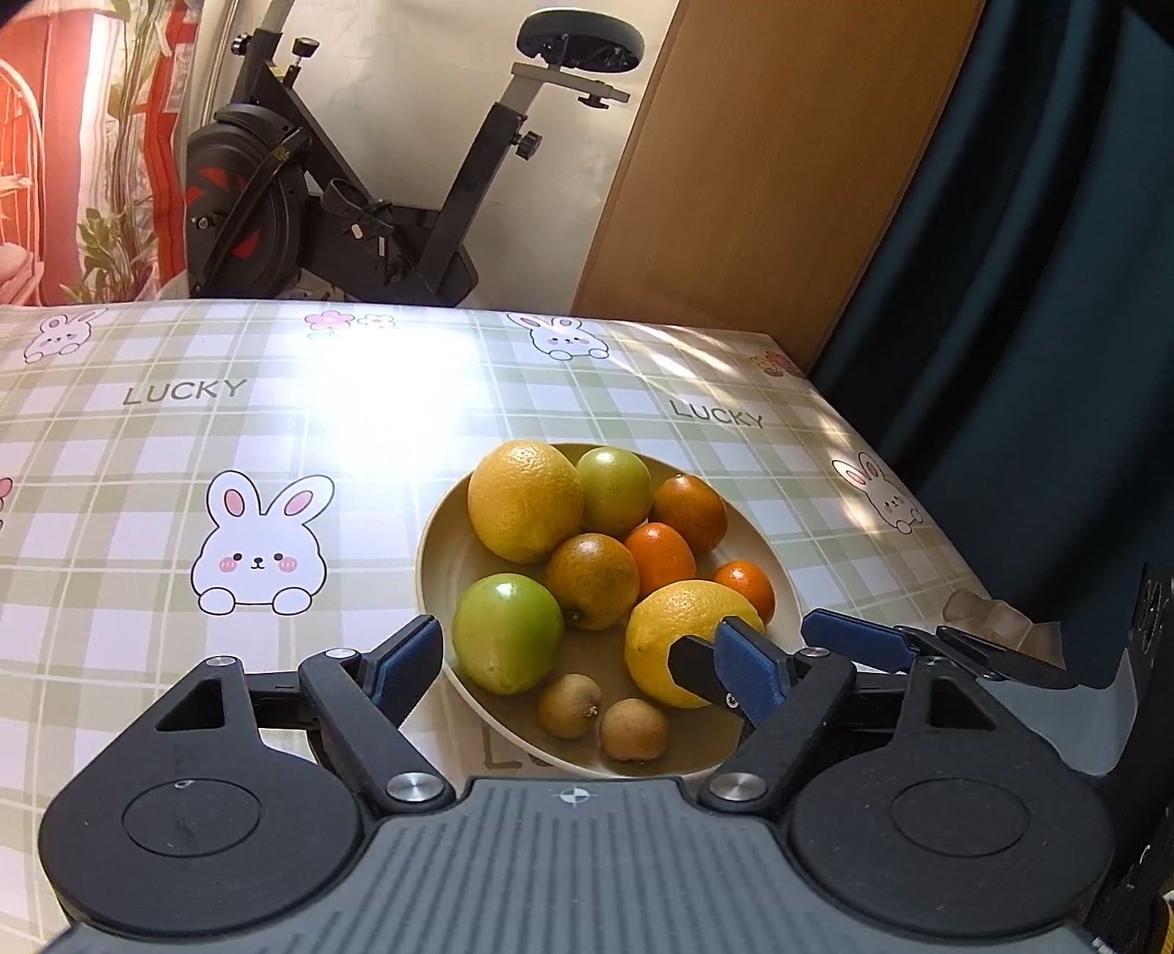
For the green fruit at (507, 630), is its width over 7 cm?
No
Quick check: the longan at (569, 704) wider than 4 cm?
No
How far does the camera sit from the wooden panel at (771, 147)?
~47.3 cm
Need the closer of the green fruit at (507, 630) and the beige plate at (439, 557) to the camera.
The green fruit
